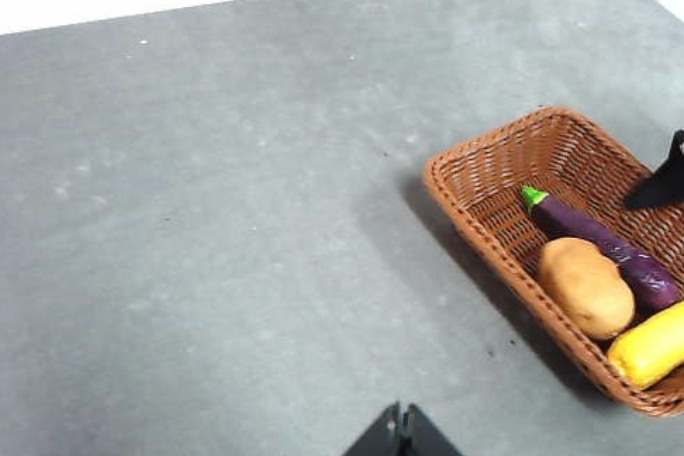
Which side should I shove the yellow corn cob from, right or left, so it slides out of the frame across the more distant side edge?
Right
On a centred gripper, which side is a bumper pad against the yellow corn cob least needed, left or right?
Left
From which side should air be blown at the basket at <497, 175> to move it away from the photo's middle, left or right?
Left
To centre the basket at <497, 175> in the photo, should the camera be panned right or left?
Right
